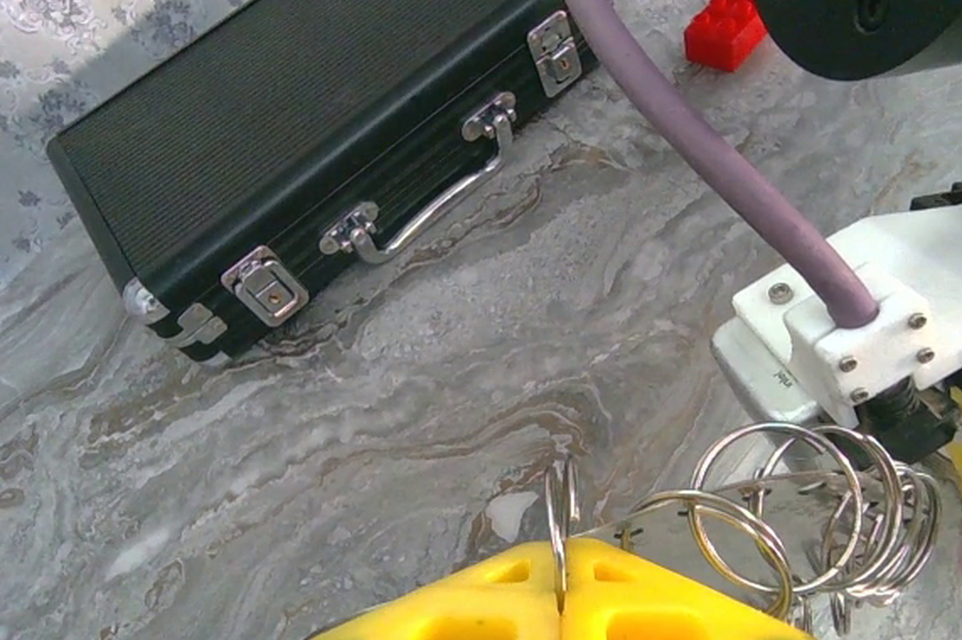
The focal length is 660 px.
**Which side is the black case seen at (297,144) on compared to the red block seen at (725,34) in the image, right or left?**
left

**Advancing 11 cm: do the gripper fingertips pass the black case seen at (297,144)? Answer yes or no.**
no

